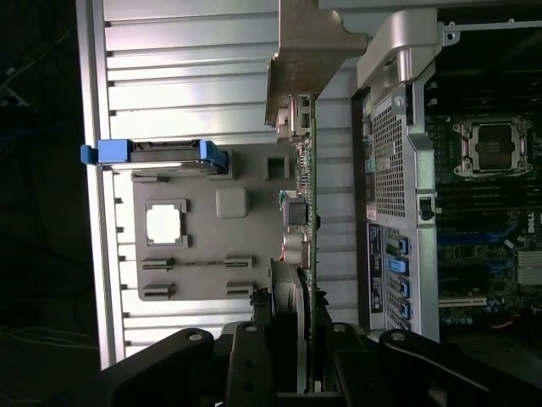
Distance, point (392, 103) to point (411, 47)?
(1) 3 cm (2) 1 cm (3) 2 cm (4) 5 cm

4

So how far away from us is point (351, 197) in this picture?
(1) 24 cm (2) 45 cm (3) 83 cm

2

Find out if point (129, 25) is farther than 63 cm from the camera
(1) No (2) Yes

1

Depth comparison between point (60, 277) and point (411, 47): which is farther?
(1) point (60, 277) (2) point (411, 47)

1

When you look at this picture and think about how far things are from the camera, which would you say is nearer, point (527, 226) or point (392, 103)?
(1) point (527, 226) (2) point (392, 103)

2

